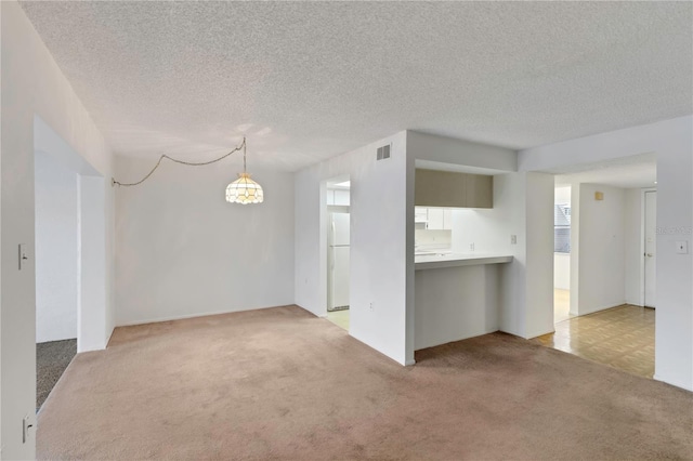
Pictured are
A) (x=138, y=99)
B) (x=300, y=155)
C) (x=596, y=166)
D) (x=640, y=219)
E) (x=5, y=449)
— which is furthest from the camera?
(x=640, y=219)

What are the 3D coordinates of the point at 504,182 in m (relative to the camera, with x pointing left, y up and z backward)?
(-2.15, 0.66, -4.68)

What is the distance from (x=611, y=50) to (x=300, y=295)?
207 inches

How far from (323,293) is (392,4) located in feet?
14.6

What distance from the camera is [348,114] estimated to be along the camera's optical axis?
308 cm

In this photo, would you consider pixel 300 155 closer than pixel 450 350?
No

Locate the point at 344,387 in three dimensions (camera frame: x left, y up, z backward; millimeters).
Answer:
(14, -1403, -3055)

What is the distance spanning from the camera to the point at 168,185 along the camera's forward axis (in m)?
5.28

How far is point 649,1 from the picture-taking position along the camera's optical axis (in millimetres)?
1535

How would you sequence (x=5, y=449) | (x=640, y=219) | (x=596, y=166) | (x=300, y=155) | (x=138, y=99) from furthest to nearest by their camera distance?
(x=640, y=219), (x=300, y=155), (x=596, y=166), (x=138, y=99), (x=5, y=449)

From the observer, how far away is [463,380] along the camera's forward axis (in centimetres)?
320

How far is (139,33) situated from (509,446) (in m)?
3.27

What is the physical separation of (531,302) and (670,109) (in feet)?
8.25

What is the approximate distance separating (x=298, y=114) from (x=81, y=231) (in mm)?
2896

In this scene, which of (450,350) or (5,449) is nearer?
(5,449)

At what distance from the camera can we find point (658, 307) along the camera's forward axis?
318cm

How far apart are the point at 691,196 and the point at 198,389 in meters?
4.63

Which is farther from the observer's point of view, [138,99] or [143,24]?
[138,99]

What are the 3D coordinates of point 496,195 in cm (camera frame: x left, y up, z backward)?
(-210, 49, -480)

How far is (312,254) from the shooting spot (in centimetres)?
567

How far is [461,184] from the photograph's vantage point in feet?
15.1

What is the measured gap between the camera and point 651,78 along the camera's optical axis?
2307 mm

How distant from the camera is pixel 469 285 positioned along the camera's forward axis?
4.45m
